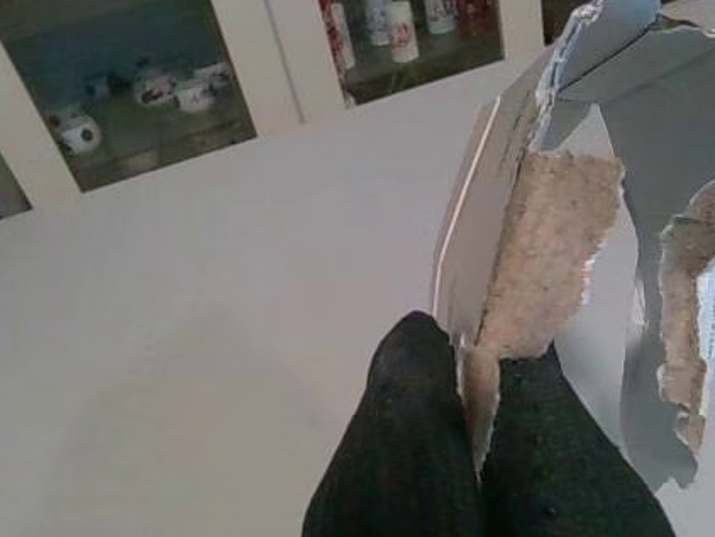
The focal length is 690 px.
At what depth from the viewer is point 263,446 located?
0.247 meters

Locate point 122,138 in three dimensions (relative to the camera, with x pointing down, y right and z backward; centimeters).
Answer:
(-16.8, -30.4, -91.9)

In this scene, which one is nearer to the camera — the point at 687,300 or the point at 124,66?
the point at 687,300

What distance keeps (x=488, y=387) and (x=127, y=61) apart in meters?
0.909

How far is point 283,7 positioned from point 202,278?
0.588m

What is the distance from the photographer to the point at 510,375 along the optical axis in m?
0.075

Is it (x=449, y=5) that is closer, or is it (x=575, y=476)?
(x=575, y=476)

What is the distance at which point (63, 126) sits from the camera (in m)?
0.891

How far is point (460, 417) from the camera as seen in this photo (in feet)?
0.234

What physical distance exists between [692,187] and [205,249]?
31.4 cm

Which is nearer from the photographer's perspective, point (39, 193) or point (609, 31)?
point (609, 31)

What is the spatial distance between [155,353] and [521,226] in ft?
0.854

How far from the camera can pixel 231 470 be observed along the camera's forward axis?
24.1 cm

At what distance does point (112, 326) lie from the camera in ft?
1.105

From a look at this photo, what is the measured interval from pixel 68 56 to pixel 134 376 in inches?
26.09

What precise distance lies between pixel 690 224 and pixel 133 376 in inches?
10.13

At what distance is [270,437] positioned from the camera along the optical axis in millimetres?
249

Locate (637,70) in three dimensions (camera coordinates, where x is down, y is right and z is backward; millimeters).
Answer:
(-26, 37, -90)

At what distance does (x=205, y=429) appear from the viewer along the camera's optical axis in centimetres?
26.1

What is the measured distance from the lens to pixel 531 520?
0.196ft

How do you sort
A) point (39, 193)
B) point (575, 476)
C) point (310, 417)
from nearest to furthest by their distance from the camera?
point (575, 476) < point (310, 417) < point (39, 193)

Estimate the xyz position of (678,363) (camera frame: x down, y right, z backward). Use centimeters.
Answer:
(1.4, 4.6, -9.5)

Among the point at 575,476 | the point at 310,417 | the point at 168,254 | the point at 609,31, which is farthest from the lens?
the point at 168,254
